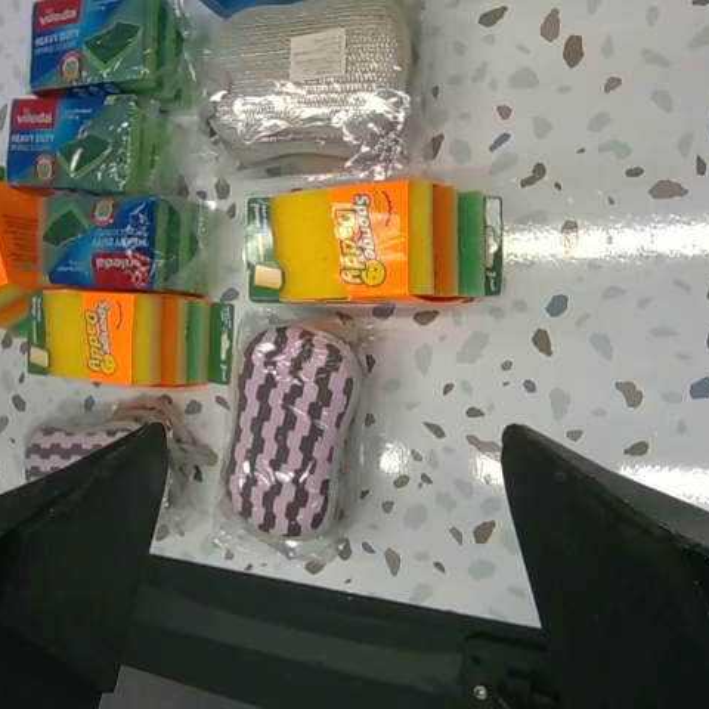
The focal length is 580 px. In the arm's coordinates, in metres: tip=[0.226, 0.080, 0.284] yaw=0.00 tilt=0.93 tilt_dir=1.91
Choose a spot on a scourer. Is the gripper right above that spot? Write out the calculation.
Scourer: pixel (101, 242)
Spot straight below the gripper: (496, 381)
Error right in the image ≈ -0.285 m
Error up in the image ≈ 0.104 m
Image right, in the arm's axes = (cos(yaw), sin(yaw)) = (cos(0.00), sin(0.00)) = (1.000, 0.000)
Image up, in the arm's axes = (-sin(yaw), cos(yaw)) = (0.000, 1.000)
Move = error right · image right + error up · image up = -0.285 · (1.000, 0.000) + 0.104 · (0.000, 1.000) = (-0.285, 0.104) m
Target = tip + move = (0.226, 0.080) + (-0.285, 0.104) = (-0.059, 0.184) m
Distance to move = √((-0.285)² + 0.104²) = 0.303 m
Lined up (within 0.02 m)? 0.303 ≥ 0.02, so no
